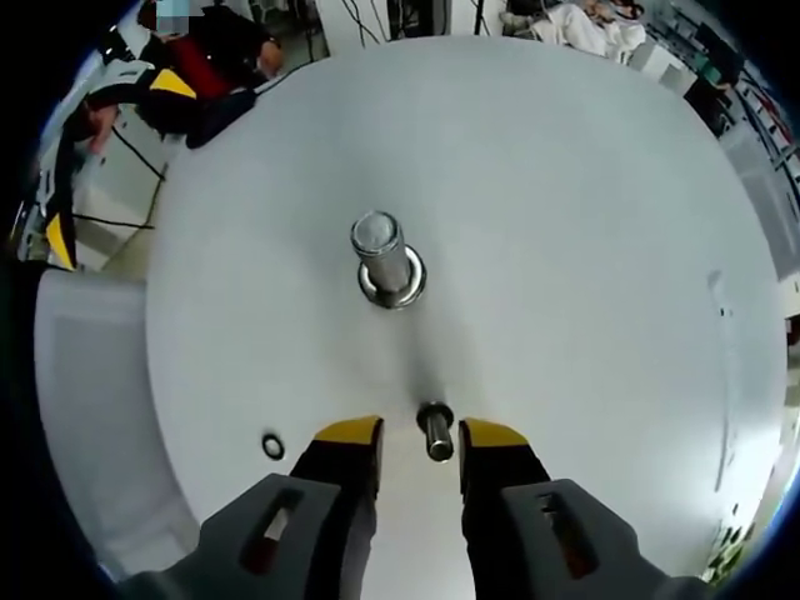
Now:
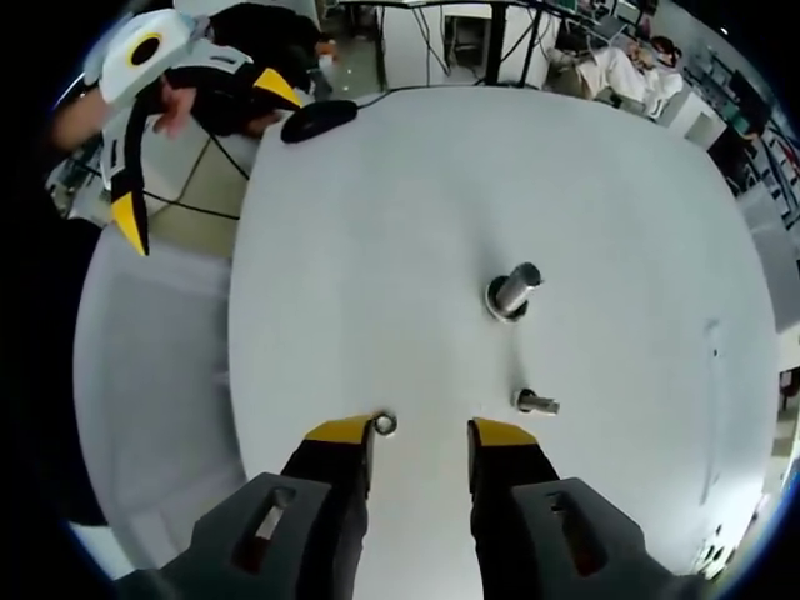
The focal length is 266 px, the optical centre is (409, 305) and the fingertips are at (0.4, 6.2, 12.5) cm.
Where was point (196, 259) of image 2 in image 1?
[115, 288]
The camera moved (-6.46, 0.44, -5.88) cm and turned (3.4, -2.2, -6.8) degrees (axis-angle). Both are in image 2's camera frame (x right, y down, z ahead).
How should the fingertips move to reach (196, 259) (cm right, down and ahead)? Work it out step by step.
Same point in image 1: (115, 288)
Lens distortion: too large to triangulate
Depth by eye ≈ 21.0 cm
Right of the camera ≈ -22.5 cm
Down from the camera ≈ -4.9 cm
From the fingertips = (right, down, depth) − fingertips = (-22.5, -4.9, 21.0) − (0.4, 6.2, 12.5) = (-22.9, -11.1, 8.5) cm
Would the fingertips close on that exact spot? no
